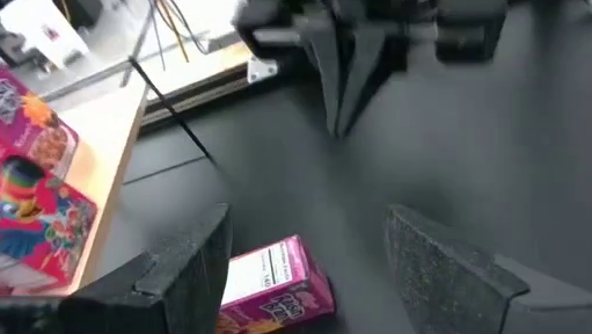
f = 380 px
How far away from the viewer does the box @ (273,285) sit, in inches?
It's about 11.6 inches away.
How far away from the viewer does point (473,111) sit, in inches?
It's about 16.8 inches away.
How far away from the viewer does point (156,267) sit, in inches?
It's about 2.6 inches away.
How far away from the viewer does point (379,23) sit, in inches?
It's about 10.3 inches away.
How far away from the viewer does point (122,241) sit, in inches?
It's about 19.3 inches away.
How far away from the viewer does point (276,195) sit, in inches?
It's about 17.7 inches away.
